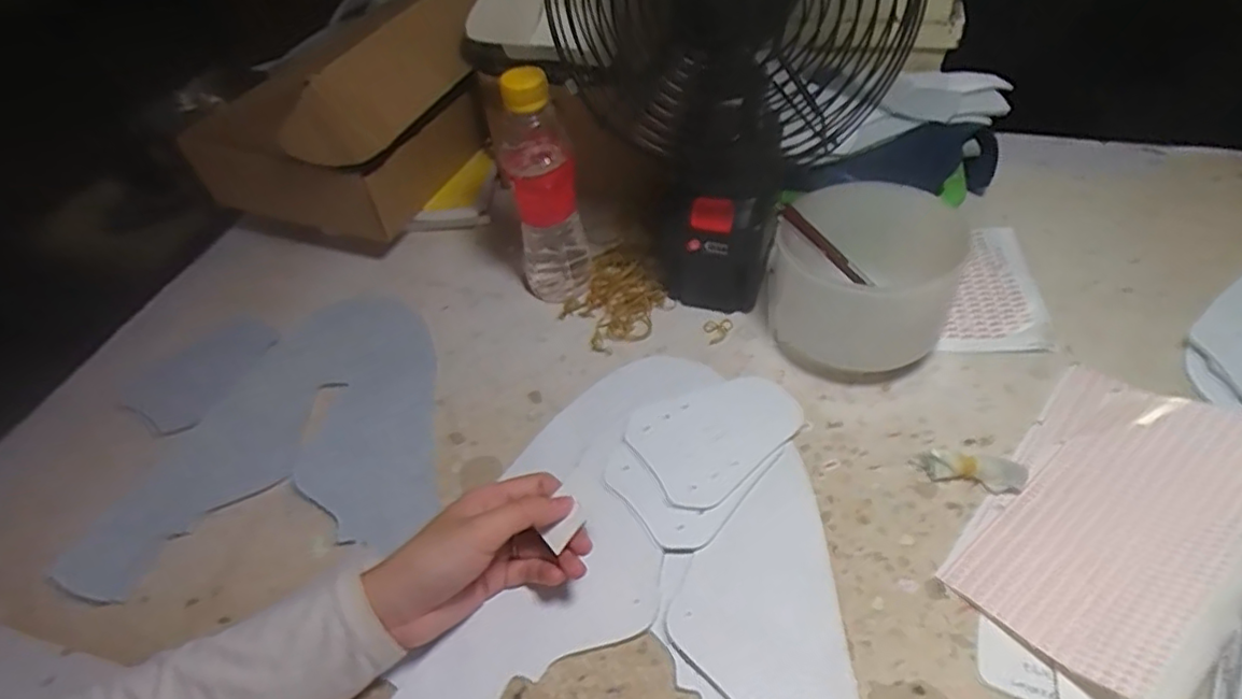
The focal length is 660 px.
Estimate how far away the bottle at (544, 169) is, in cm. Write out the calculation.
Opposite edges: (516, 66), (570, 300)
Real span ≈ 18.8 cm
Span in the image = √((570 - 516)² + (300 - 66)²) = 240 px
Depth = focal length · real span / span in the image = 660 · 18.8 / 240 = 51.7 cm
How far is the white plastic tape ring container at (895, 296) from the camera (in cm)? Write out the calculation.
Opposite edges: (766, 278), (961, 277)
Real span ≈ 14.1 cm
Span in the image = √((961 - 766)² + (278 - 277)²) = 195 px
Depth = focal length · real span / span in the image = 660 · 14.1 / 195 = 47.7 cm
